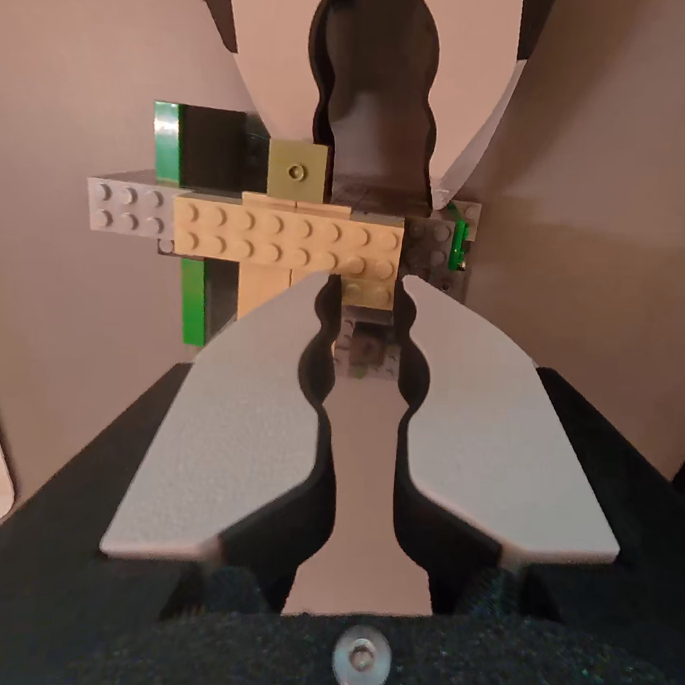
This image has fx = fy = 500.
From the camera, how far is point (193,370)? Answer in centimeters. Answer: Close to 9 centimetres.
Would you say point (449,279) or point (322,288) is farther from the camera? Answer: That would be point (449,279).
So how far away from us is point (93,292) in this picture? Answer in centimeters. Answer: It's 26 centimetres away.
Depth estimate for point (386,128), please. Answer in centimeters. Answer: Somewhere near 21 centimetres.
